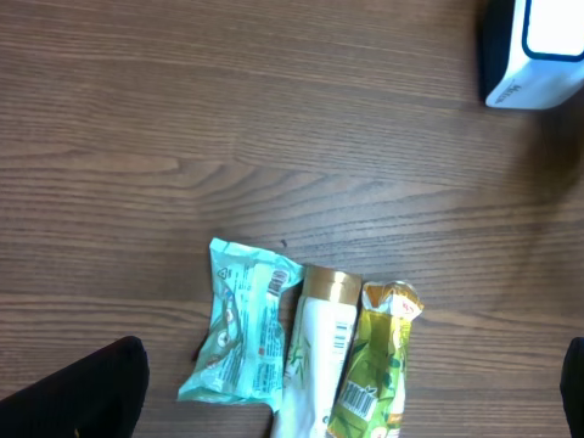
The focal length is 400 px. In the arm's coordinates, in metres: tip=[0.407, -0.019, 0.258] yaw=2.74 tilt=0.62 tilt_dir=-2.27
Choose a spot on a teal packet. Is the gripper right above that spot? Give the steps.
Teal packet: at (251, 365)
Spot straight below the gripper: (286, 297)
Gap right in the picture ≈ -0.027 m
Gap up in the picture ≈ -0.051 m
Picture right, in the arm's axes = (cos(yaw), sin(yaw)) = (cos(2.74), sin(2.74)) = (-0.920, 0.391)
Picture up, in the arm's axes = (-sin(yaw), cos(yaw)) = (-0.391, -0.920)
Move = gap right · picture right + gap up · picture up = -0.027 · (-0.920, 0.391) + (-0.051) · (-0.391, -0.920) = (0.045, 0.036) m
New position = tip + move = (0.407, -0.019) + (0.045, 0.036) = (0.452, 0.017) m
Length of the move = √(0.045² + 0.036²) = 0.058 m
Lined up (within 0.02 m)? 0.058 ≥ 0.02, so no
